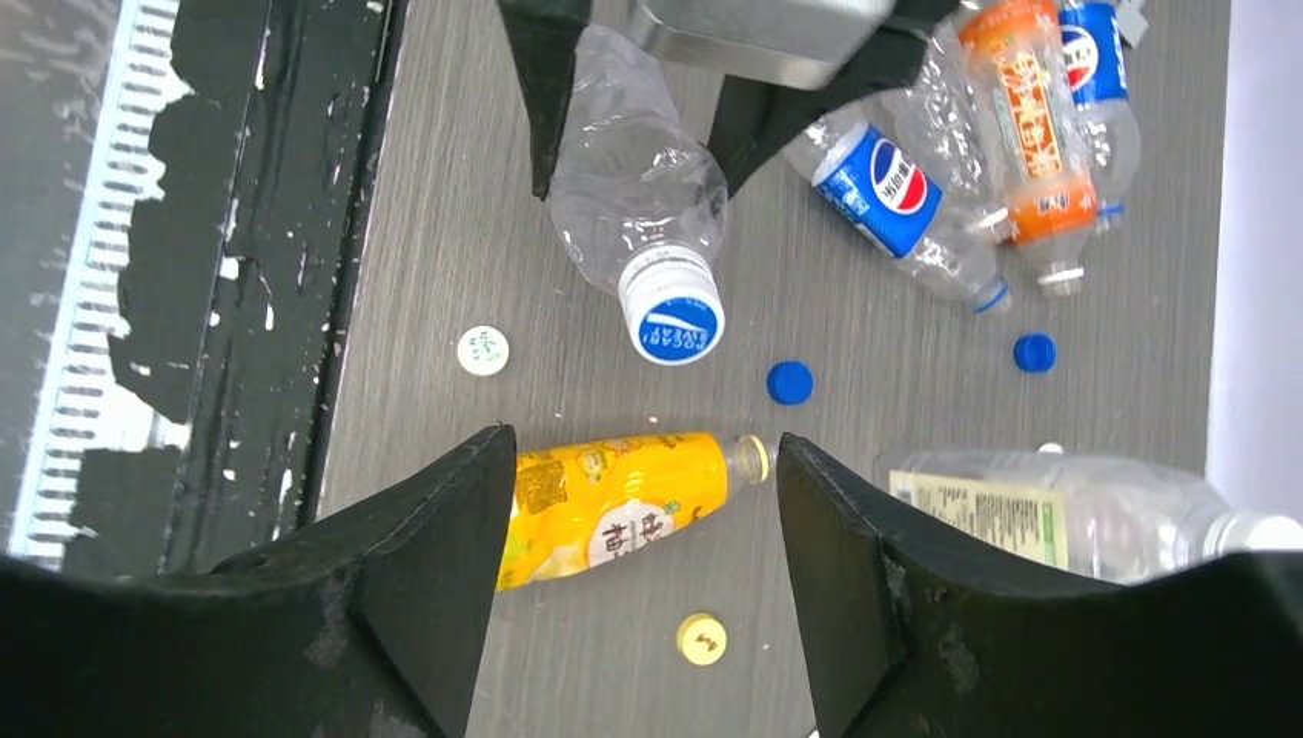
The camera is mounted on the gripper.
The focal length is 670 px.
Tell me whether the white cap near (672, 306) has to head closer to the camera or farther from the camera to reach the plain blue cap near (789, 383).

farther

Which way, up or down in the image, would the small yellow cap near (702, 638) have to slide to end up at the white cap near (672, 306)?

up

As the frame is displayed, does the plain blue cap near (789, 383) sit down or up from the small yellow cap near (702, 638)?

up

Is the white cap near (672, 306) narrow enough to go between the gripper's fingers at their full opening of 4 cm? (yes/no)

Yes.

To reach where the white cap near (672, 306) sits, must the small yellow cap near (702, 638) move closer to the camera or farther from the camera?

closer

